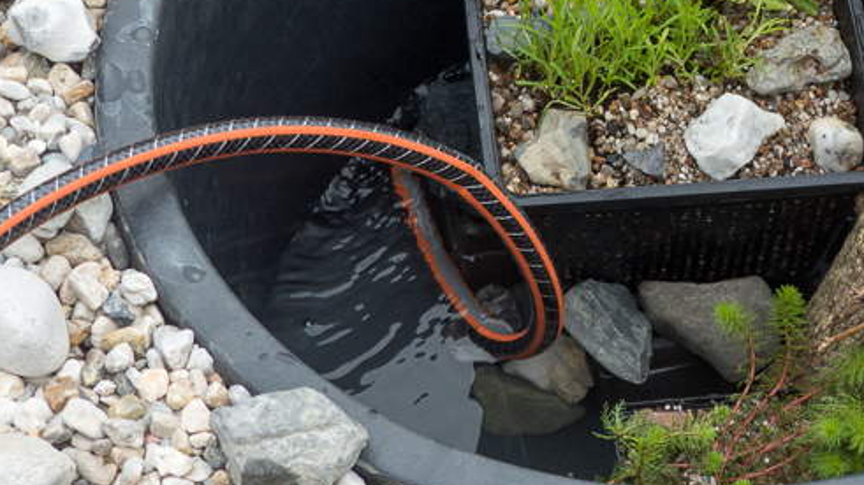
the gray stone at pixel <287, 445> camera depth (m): 1.14
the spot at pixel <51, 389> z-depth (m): 1.18
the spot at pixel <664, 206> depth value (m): 1.43
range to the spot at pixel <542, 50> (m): 1.45
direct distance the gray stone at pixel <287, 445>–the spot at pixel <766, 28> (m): 0.49
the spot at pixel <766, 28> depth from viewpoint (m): 1.47
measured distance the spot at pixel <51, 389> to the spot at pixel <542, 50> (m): 0.42
